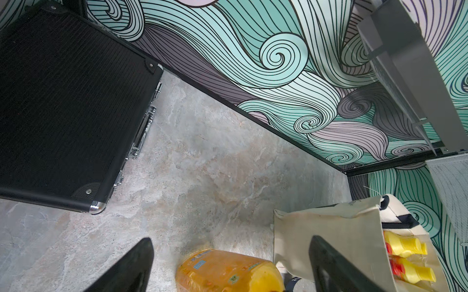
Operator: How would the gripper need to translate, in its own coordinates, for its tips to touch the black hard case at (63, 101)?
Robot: Left by 10.0 in, up by 1.4 in and forward by 7.5 in
